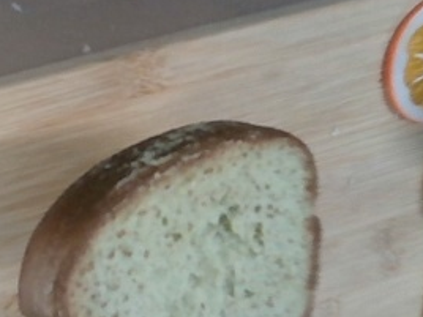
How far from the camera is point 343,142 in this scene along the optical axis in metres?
0.285

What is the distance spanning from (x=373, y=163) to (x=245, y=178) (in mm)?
146

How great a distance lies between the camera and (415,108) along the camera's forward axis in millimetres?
288

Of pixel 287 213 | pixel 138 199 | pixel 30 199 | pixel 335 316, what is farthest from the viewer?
pixel 335 316

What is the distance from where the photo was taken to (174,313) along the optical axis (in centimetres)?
15.9

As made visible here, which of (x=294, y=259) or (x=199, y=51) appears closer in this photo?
(x=294, y=259)

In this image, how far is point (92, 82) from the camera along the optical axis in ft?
0.745

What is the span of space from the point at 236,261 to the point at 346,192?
13.8cm

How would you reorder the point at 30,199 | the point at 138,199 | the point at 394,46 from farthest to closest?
1. the point at 394,46
2. the point at 30,199
3. the point at 138,199

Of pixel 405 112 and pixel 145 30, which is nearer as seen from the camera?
pixel 145 30

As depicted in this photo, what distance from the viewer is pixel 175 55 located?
0.237 metres

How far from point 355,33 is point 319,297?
133mm

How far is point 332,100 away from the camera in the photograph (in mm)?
273

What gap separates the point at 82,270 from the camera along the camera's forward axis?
0.138 meters

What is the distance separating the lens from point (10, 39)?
0.222 metres

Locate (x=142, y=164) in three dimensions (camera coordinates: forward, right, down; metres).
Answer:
(0.148, -0.017, 0.002)

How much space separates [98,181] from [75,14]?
0.104m

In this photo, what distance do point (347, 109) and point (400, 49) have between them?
0.104 feet

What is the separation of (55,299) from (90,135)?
0.106 meters

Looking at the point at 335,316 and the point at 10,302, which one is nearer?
the point at 10,302

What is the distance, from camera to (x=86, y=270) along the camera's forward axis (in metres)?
0.139

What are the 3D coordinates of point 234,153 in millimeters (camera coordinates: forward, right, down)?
(161, 5, -1)

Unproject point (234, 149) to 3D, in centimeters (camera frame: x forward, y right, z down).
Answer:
(16.0, 0.5, -0.2)
